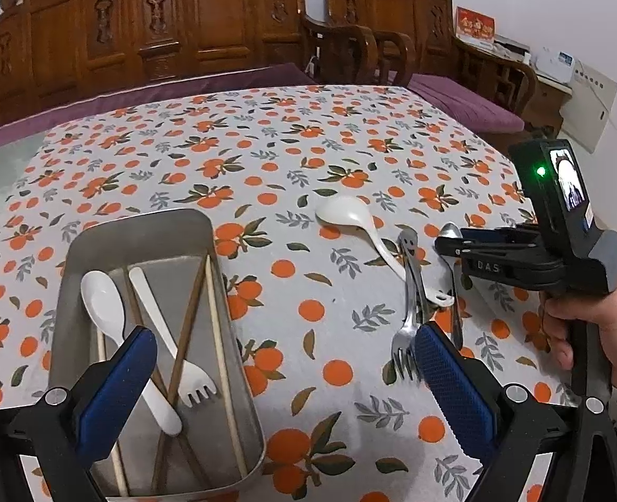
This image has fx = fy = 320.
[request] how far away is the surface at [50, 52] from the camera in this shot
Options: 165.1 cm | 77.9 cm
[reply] 77.9 cm
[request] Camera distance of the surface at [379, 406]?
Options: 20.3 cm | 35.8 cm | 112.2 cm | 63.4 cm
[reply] 20.3 cm
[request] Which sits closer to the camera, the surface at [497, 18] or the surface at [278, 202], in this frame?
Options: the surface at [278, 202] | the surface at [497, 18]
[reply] the surface at [278, 202]
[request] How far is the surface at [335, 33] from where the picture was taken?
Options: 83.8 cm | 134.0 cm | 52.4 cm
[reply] 83.8 cm
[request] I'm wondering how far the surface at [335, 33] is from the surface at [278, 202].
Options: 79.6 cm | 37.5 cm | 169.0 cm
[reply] 79.6 cm
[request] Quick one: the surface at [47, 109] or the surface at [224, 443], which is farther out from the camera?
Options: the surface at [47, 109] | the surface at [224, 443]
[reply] the surface at [47, 109]
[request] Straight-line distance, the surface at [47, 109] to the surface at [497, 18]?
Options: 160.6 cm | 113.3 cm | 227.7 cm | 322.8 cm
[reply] 227.7 cm
